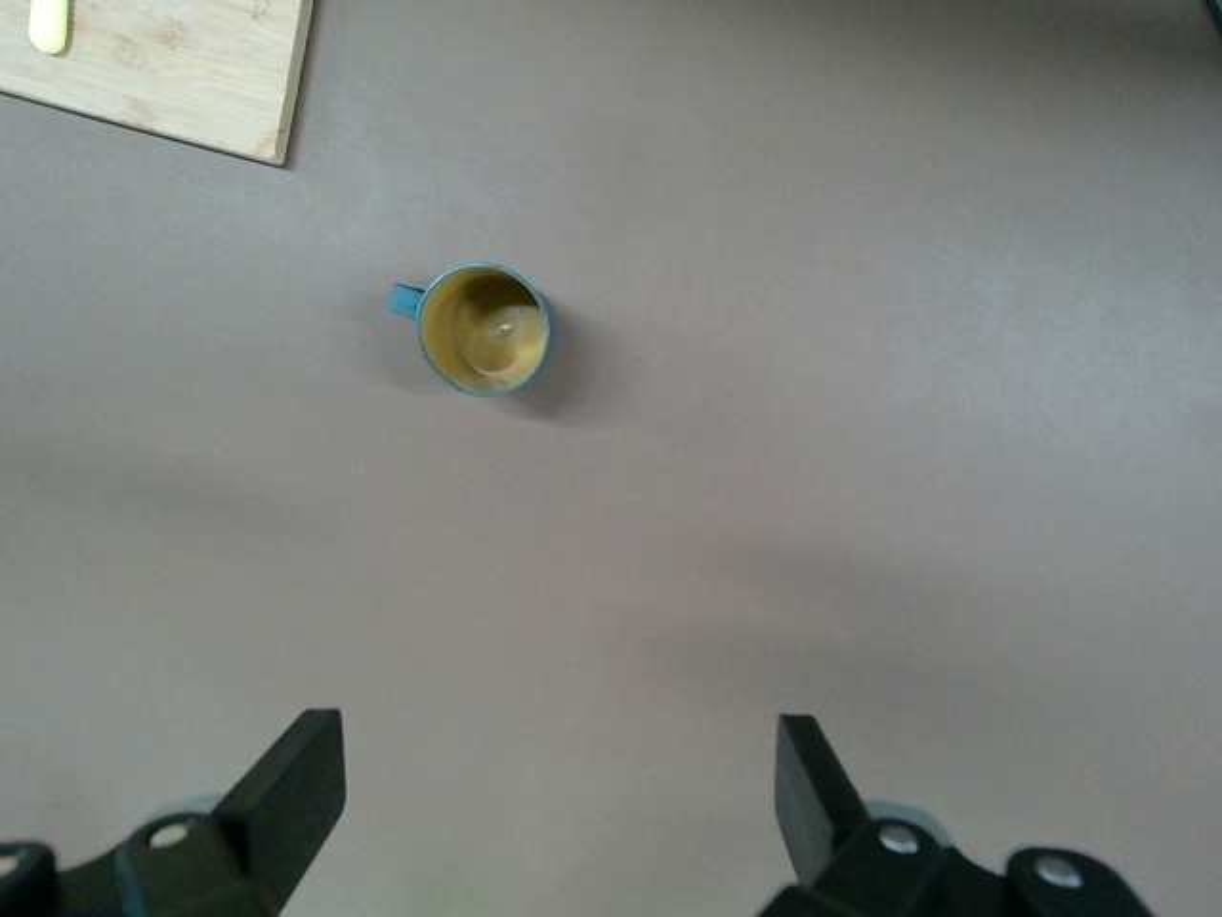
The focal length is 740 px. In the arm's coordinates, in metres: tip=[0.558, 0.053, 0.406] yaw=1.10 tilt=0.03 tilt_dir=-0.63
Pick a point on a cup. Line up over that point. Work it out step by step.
Cup: at (482, 319)
Going straight down, the gripper lands at: (599, 460)
Offset right in the image ≈ -0.085 m
Offset up in the image ≈ 0.108 m
Image right, in the arm's axes = (cos(yaw), sin(yaw)) = (cos(1.10), sin(1.10)) = (0.454, 0.891)
Image up, in the arm's axes = (-sin(yaw), cos(yaw)) = (-0.891, 0.454)
Move = offset right × image right + offset up × image up = -0.085 × (0.454, 0.891) + 0.108 × (-0.891, 0.454) = (-0.135, -0.027) m
New position = tip + move = (0.558, 0.053) + (-0.135, -0.027) = (0.423, 0.026) m
Distance to move = √((-0.135)² + (-0.027)²) = 0.138 m
Lined up already (within 0.02 m)? 0.138 ≥ 0.02, so no
